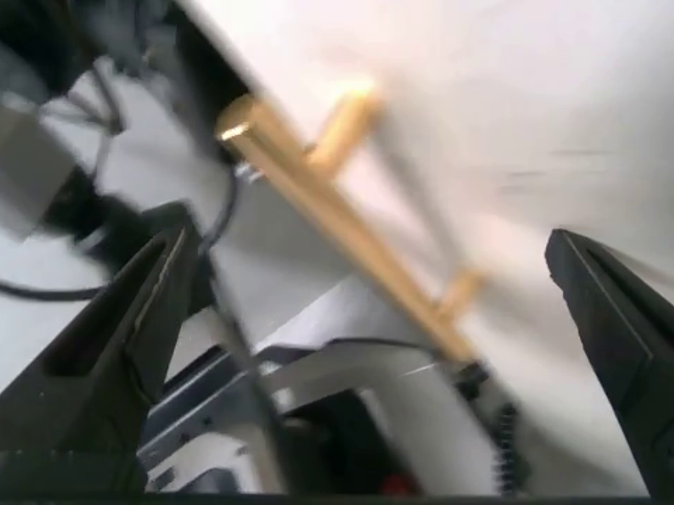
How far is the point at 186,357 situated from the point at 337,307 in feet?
2.029

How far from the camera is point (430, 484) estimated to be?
20.10 inches

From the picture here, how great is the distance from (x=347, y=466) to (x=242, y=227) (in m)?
0.457

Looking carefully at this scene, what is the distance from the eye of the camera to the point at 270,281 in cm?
94.5

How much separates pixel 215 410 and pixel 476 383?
330 mm

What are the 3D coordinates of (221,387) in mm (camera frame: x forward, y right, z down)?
(419, -106, 125)

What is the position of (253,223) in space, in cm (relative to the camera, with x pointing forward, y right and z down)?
(83.6, -15.2, -5.3)

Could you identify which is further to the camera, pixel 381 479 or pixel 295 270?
pixel 295 270

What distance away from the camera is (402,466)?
0.529 metres

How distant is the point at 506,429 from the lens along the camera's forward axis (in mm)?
520

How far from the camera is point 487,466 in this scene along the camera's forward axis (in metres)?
0.500

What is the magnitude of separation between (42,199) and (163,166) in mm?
307

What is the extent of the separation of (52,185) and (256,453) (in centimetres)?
30.3

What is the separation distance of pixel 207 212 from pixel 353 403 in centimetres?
41.0

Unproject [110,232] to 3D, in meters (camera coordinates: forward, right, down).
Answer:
(0.499, -0.248, -0.022)

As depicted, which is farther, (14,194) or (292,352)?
(292,352)

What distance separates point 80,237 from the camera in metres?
0.486

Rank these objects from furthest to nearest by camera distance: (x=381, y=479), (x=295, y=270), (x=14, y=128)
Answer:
(x=295, y=270) → (x=381, y=479) → (x=14, y=128)

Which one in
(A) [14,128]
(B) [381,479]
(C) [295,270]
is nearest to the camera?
(A) [14,128]

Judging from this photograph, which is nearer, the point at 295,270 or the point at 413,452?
the point at 413,452

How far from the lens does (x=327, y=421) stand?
1.920 feet

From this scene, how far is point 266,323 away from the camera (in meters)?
1.022

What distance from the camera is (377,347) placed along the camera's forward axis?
2.062 feet
